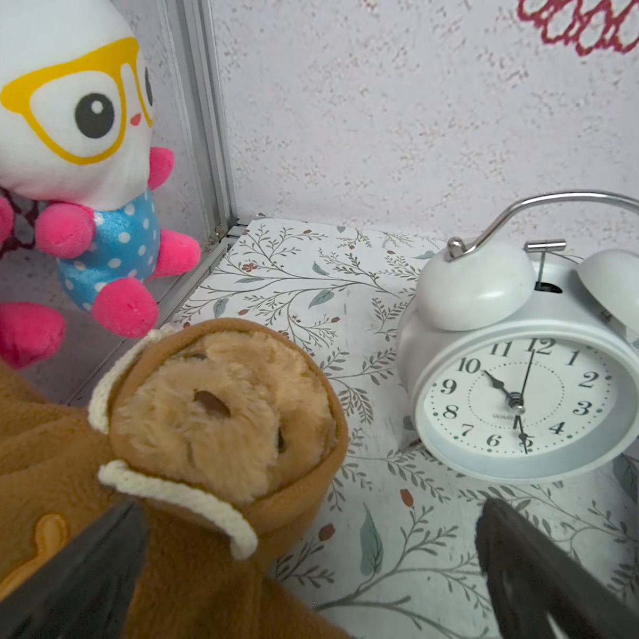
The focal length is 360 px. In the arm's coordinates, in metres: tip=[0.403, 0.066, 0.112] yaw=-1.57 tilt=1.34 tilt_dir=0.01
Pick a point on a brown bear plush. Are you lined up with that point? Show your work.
Brown bear plush: pixel (211, 431)
Going straight down, the gripper lands at: (326, 622)
Offset right in the picture ~ -0.041 m
Offset up in the picture ~ 0.034 m
Picture right, in the arm's axes = (cos(yaw), sin(yaw)) = (cos(-1.57), sin(-1.57)) = (0.001, -1.000)
Picture up, in the arm's axes = (-sin(yaw), cos(yaw)) = (1.000, 0.001)
Move = offset right * picture right + offset up * picture up = -0.041 * (0.001, -1.000) + 0.034 * (1.000, 0.001) = (0.034, 0.041) m
New position = tip + move = (0.403, 0.066) + (0.034, 0.041) = (0.437, 0.107) m
Distance to move = sqrt(0.034**2 + 0.041**2) = 0.053 m
Lined up (within 0.02 m)? 0.053 >= 0.02, so no
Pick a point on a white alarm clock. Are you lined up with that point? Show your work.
White alarm clock: pixel (523, 374)
Going straight down, the gripper lands at: (326, 622)
Offset right in the picture ~ 0.094 m
Offset up in the picture ~ 0.070 m
Picture right, in the arm's axes = (cos(yaw), sin(yaw)) = (cos(-1.57), sin(-1.57)) = (0.001, -1.000)
Picture up, in the arm's axes = (-sin(yaw), cos(yaw)) = (1.000, 0.001)
Move = offset right * picture right + offset up * picture up = 0.094 * (0.001, -1.000) + 0.070 * (1.000, 0.001) = (0.070, -0.094) m
New position = tip + move = (0.403, 0.066) + (0.070, -0.094) = (0.473, -0.028) m
Distance to move = sqrt(0.070**2 + (-0.094)**2) = 0.117 m
Lined up (within 0.02 m)? 0.117 >= 0.02, so no
